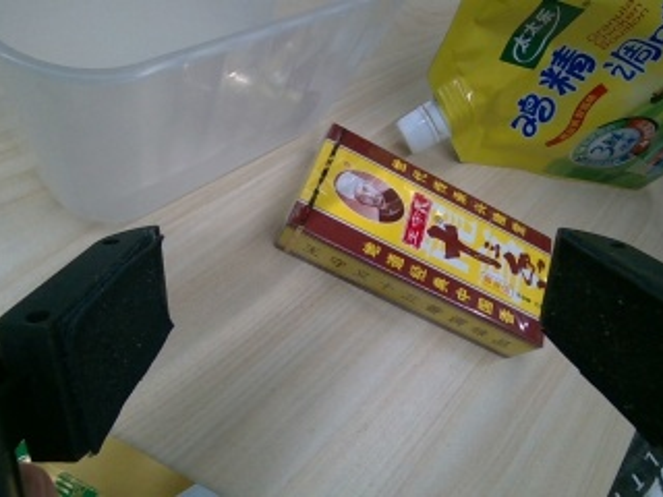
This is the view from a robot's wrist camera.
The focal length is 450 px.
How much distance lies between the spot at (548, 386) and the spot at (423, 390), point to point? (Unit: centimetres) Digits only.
7

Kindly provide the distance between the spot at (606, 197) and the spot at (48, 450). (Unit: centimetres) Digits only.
32

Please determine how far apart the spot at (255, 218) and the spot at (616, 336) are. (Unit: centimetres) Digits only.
15

